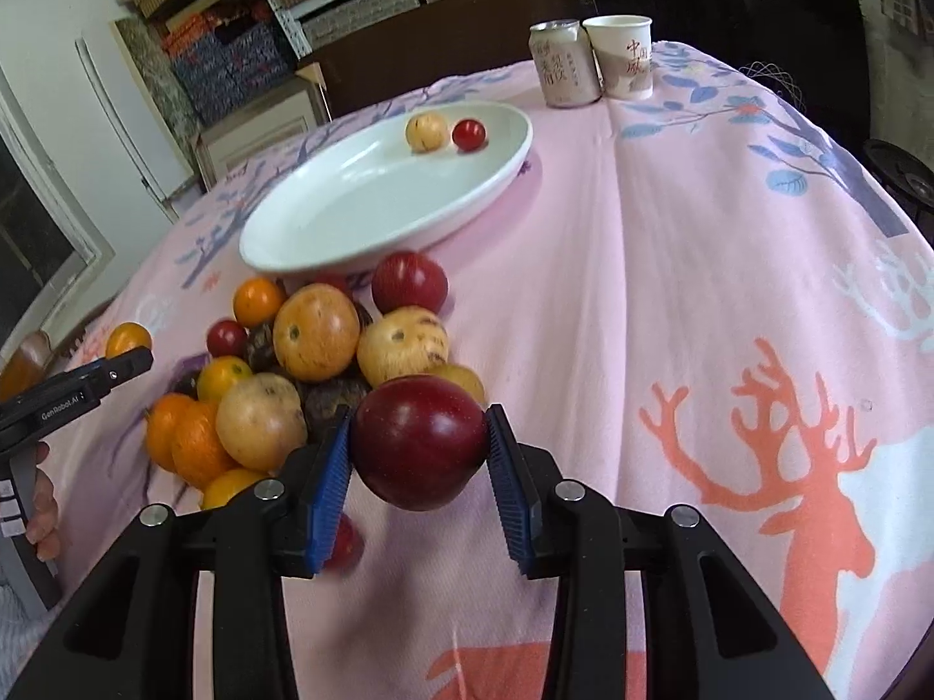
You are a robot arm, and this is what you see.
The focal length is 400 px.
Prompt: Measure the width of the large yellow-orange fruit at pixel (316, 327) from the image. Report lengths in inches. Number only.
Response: 1.7

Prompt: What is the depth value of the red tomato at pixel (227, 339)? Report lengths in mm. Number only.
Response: 235

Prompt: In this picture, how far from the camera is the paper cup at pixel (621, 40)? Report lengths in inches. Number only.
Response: 10.7

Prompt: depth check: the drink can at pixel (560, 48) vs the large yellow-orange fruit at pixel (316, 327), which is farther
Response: drink can

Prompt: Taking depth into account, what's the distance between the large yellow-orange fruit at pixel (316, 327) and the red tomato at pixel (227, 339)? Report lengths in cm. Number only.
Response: 10.7

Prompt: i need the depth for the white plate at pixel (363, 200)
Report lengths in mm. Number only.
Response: 336

